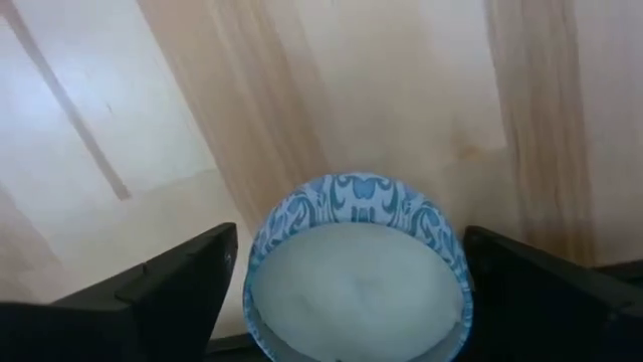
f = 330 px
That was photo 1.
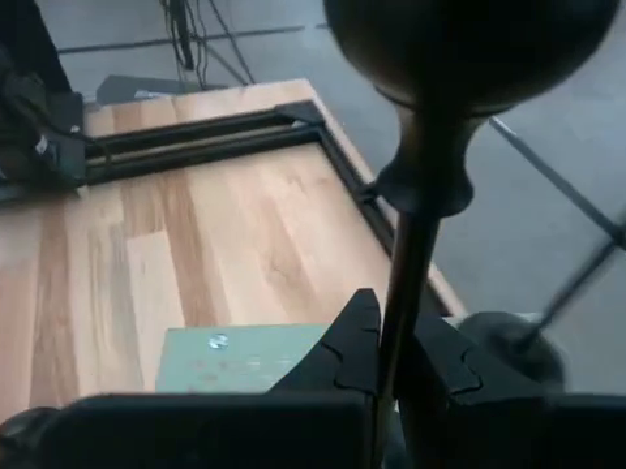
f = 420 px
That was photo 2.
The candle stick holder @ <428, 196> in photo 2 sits 6.3cm from the camera.
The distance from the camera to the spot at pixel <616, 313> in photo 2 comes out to 142.5cm.
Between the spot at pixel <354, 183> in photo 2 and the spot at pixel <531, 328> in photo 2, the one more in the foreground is the spot at pixel <531, 328> in photo 2.
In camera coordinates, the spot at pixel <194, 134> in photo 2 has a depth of 61.4cm.
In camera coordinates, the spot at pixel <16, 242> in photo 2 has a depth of 49.0cm.
